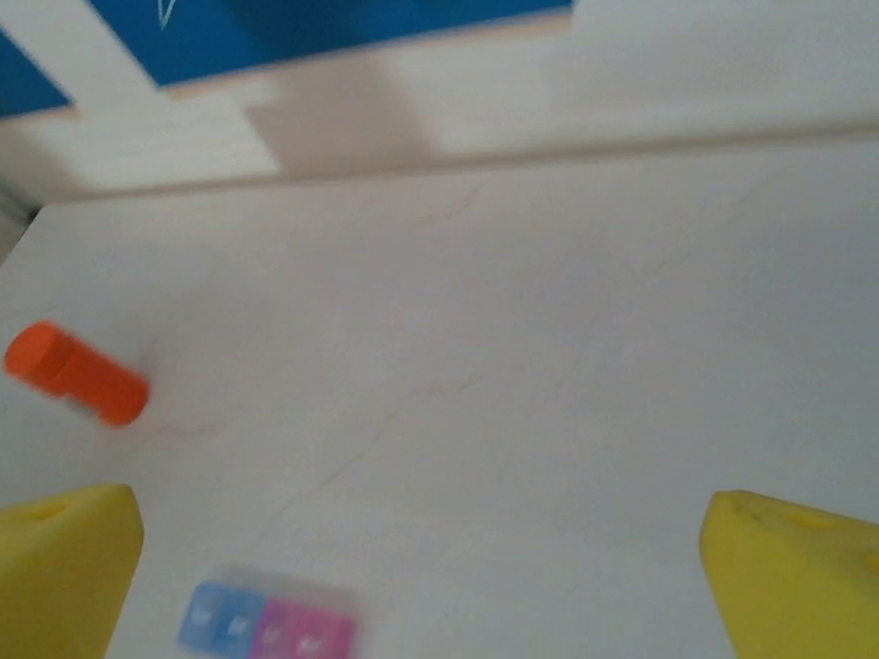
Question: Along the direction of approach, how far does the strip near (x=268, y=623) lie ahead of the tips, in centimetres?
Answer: 15.8 cm.

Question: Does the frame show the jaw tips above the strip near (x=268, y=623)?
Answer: Yes.

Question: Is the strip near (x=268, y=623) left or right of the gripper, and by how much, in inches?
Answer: 3.7 in to the left.

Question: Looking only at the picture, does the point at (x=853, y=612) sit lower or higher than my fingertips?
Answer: Lower.

